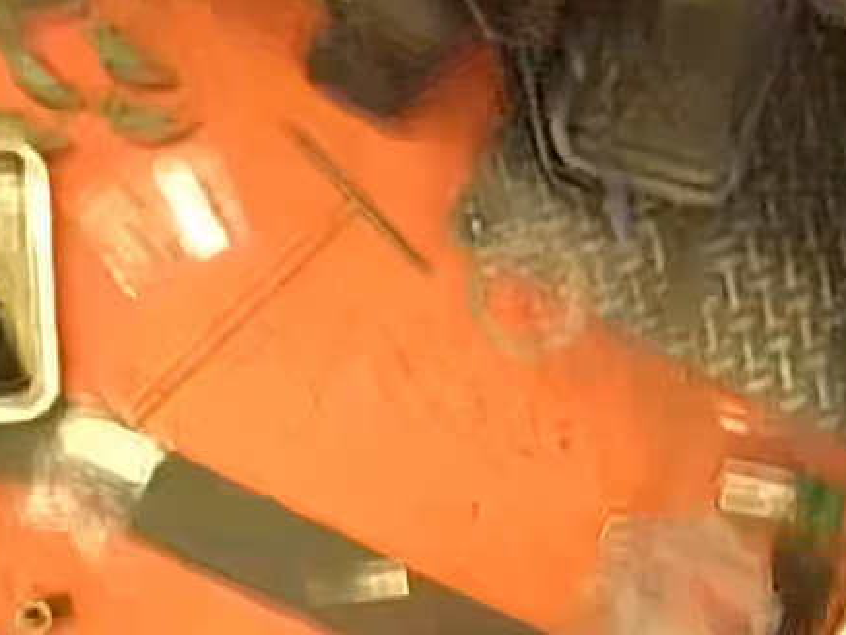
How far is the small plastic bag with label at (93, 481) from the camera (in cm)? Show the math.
Edges: (108, 414), (45, 532)
Real size across the view ~ 12.6 cm
Apparent size = sqrt((108 - 45)**2 + (532 - 414)**2) = 134 px
Focal length ~ 1240 px
Depth = focal length * real size / apparent size = 1240 * 12.6 / 134 = 116.6 cm
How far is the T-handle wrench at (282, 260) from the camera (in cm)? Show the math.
Edges: (127, 409), (419, 250)
Real size across the view ~ 31.7 cm
Apparent size = sqrt((419 - 127)**2 + (409 - 250)**2) = 332 px
Depth = focal length * real size / apparent size = 1240 * 31.7 / 332 = 118.4 cm
